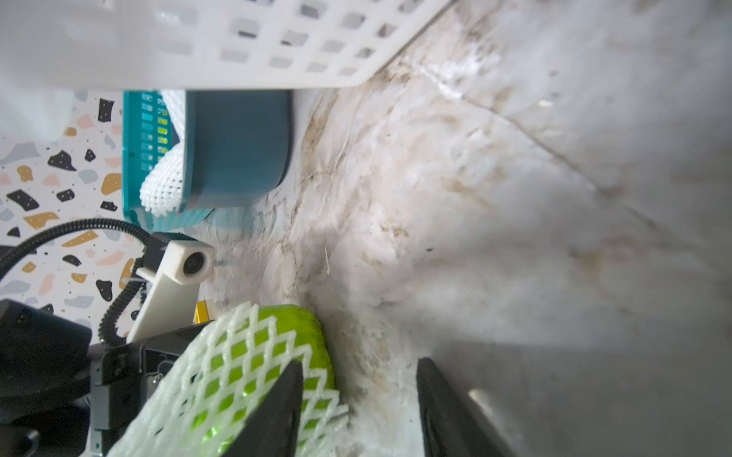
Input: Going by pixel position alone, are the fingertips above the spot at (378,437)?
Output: yes
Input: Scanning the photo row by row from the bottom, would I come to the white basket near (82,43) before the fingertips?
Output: no
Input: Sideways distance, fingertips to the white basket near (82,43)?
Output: left by 5.8 cm
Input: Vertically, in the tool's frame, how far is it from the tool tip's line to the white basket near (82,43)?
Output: up by 9.6 cm
